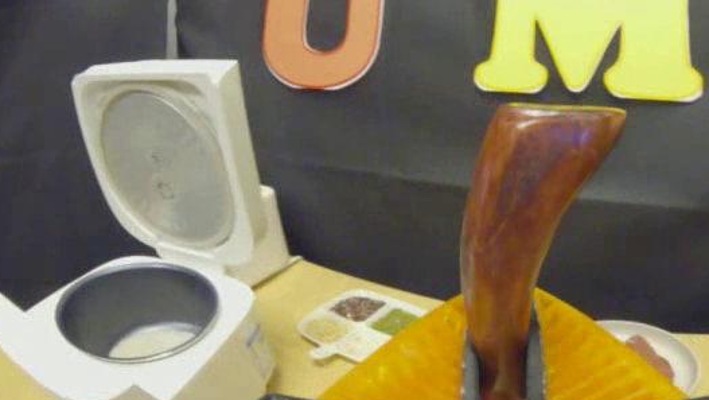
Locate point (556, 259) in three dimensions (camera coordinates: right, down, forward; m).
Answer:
(0.316, 0.118, 0.640)

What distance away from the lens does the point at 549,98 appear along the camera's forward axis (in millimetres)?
588

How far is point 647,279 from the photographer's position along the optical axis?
56.7 centimetres

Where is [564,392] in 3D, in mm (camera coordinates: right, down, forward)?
(43, 53, 83)

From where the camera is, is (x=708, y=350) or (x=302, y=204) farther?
(x=302, y=204)

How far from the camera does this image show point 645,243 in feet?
1.815

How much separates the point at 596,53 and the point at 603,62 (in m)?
0.019

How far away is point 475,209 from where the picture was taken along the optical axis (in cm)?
9.6

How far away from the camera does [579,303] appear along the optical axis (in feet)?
2.113

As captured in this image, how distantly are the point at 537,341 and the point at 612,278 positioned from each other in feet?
2.034

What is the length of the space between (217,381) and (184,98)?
11.27 inches

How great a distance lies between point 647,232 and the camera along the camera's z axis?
546 mm

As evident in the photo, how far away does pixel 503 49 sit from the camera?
59.7cm

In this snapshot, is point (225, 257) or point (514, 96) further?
point (514, 96)

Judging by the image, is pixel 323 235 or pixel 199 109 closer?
pixel 199 109

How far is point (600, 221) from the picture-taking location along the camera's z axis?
22.95 inches

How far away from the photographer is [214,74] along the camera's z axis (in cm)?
35.3

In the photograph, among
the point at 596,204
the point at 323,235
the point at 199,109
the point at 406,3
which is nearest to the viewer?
the point at 199,109

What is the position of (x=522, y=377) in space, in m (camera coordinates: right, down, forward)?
(0.041, 0.058, 0.105)

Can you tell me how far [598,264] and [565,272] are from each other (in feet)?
0.185

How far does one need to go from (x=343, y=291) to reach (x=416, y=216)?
0.653 feet

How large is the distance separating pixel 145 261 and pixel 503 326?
0.485 metres

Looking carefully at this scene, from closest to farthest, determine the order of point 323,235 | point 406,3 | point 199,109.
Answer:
point 199,109, point 406,3, point 323,235
